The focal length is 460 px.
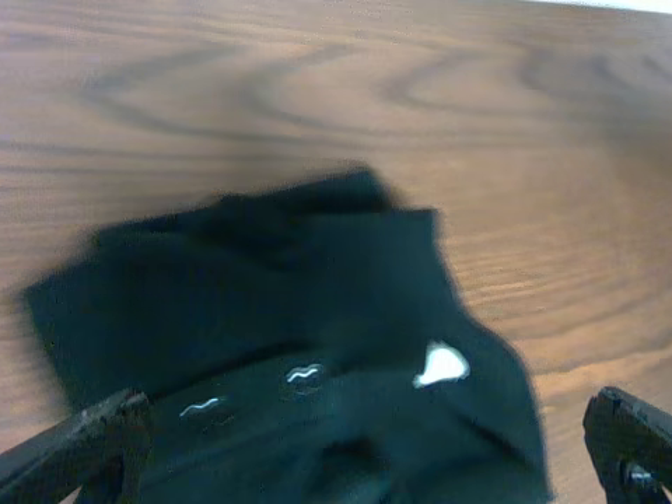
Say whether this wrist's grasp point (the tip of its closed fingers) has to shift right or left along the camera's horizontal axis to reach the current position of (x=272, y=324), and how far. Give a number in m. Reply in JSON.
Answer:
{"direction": "left", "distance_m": 0.041}

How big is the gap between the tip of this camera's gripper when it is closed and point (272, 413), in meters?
0.16

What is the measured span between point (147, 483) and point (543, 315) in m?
0.25

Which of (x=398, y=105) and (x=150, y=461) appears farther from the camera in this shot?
(x=398, y=105)

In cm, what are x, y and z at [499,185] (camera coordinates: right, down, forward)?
(12.0, -4.9, 32.6)

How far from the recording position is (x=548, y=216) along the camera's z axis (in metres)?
0.33

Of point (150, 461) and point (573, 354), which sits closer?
point (150, 461)

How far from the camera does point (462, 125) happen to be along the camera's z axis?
33.4cm

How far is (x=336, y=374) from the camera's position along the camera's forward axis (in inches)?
9.96

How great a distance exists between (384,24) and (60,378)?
312mm

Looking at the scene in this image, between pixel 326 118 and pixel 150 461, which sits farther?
pixel 326 118

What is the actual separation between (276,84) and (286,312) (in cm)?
15.2

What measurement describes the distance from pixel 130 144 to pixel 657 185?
40.9 centimetres

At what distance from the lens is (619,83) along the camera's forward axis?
40.0cm

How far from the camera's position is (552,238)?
324mm

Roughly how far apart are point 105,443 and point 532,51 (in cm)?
42.1

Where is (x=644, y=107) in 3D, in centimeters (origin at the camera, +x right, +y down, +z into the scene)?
(28.8, -13.6, 40.0)

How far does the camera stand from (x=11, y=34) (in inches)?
10.58

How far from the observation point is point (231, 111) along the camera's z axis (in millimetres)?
289

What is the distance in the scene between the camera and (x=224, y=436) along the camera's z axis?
0.757ft

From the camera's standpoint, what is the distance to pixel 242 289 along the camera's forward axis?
0.26 meters

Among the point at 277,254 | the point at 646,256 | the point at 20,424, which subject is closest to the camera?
the point at 20,424

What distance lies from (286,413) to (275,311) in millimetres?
55

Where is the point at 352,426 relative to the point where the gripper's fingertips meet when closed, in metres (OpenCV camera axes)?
(0.002, 0.061, 0.153)

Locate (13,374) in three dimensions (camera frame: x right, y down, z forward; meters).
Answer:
(-0.148, 0.056, 0.219)

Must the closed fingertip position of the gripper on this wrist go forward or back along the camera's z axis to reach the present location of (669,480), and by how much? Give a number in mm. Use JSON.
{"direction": "back", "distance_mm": 29}

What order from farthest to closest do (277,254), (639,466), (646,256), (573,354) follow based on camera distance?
(646,256) → (573,354) → (277,254) → (639,466)
